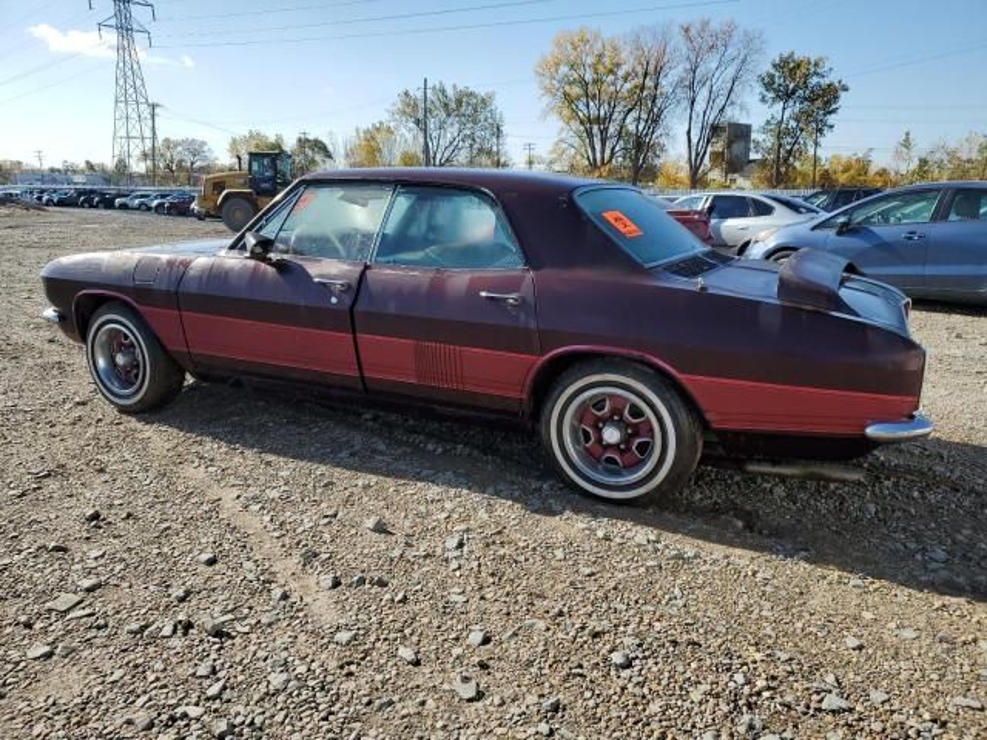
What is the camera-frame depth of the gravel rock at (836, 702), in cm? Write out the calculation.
Edge pixels: (820, 704), (851, 705)
True size parallel to the image plane ~ 8.7 cm
Size in the image = sqrt((851 - 820)**2 + (705 - 704)**2) = 31 px
Focal length ~ 690 px
Distance from the camera = focal length * true size / size in the image = 690 * 8.7 / 31 = 193.6 cm
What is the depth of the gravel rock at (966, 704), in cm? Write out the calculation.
Edge pixels: (951, 700), (984, 706)
True size parallel to the image plane ~ 9.6 cm
Size in the image = sqrt((984 - 951)**2 + (706 - 700)**2) = 34 px
Distance from the camera = focal length * true size / size in the image = 690 * 9.6 / 34 = 194.8 cm
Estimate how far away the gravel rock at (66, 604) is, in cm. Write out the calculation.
Edge pixels: (50, 611), (79, 594)
True size parallel to the image plane ~ 11.5 cm
Size in the image = sqrt((79 - 50)**2 + (611 - 594)**2) = 34 px
Distance from the camera = focal length * true size / size in the image = 690 * 11.5 / 34 = 233.4 cm
